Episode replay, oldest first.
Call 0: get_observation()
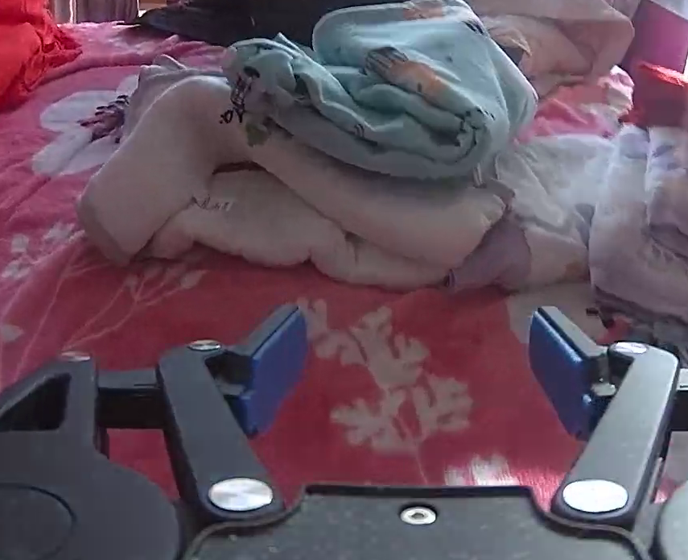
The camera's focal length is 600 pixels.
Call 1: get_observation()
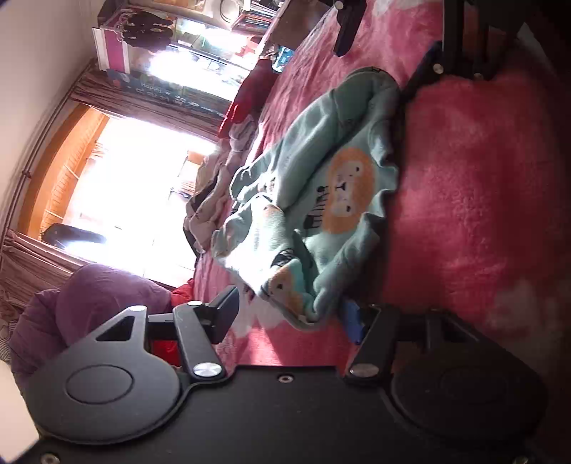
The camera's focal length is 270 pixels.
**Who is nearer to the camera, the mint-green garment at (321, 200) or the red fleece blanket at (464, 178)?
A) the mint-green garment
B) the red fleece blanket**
B

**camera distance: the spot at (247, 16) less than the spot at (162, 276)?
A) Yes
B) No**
A

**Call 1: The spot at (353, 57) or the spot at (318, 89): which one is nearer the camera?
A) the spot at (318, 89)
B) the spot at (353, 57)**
B

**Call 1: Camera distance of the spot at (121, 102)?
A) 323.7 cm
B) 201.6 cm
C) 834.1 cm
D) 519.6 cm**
B

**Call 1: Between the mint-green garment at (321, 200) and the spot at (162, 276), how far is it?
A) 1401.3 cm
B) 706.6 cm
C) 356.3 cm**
C

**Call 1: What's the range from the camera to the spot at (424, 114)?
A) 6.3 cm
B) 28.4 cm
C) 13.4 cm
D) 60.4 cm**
C

